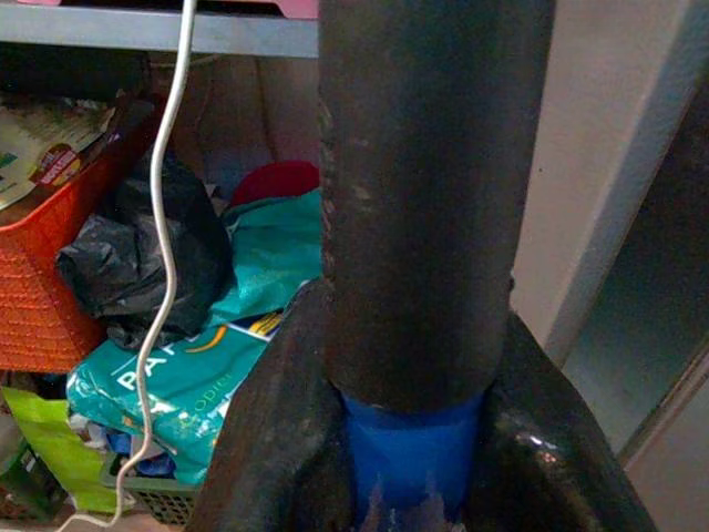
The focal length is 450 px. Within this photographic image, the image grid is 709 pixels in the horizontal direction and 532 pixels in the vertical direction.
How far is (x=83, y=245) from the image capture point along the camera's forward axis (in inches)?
16.01

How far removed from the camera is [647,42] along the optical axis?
14.5 centimetres

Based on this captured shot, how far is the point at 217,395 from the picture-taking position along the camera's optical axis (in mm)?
456

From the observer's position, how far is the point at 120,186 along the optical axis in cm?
46.8

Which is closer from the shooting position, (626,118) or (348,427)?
(348,427)

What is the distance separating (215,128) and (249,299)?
389 mm

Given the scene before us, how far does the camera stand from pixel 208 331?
0.524 m

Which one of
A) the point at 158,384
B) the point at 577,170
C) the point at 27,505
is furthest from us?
the point at 27,505

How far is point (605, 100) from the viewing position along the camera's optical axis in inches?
6.50

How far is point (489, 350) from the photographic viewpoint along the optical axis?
56mm

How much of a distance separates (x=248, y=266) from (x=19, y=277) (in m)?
0.211

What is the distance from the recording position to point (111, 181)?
1.566ft

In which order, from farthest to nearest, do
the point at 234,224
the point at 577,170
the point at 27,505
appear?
the point at 27,505, the point at 234,224, the point at 577,170

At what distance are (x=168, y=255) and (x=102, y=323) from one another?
233 mm

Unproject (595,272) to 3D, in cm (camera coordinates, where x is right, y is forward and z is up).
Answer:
(9.5, 17.6, -0.4)

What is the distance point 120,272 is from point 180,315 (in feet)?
0.274

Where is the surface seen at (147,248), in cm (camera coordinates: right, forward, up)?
(-20.0, 44.0, 1.3)

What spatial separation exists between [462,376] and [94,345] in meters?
0.538

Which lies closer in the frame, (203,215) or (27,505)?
(203,215)

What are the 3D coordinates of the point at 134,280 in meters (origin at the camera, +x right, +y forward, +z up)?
(-0.210, 0.434, -0.019)

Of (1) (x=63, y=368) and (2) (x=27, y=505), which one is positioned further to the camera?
(2) (x=27, y=505)

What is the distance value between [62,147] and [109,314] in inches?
7.44

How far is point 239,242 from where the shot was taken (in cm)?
55.2
